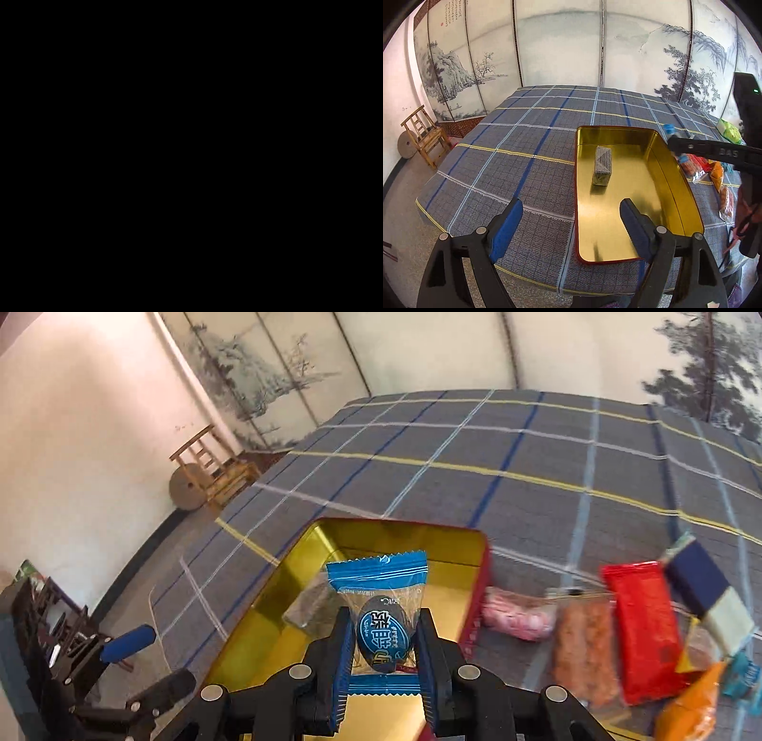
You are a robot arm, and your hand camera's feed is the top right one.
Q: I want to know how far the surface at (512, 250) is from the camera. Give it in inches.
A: 6.4 in
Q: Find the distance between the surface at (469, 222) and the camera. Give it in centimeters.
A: 18.5 cm
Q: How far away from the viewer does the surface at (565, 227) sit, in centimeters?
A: 19.0 cm
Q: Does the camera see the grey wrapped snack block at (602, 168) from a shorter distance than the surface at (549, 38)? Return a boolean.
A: true
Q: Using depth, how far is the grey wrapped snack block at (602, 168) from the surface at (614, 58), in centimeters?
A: 69.7 cm
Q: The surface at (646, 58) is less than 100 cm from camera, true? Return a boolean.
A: true
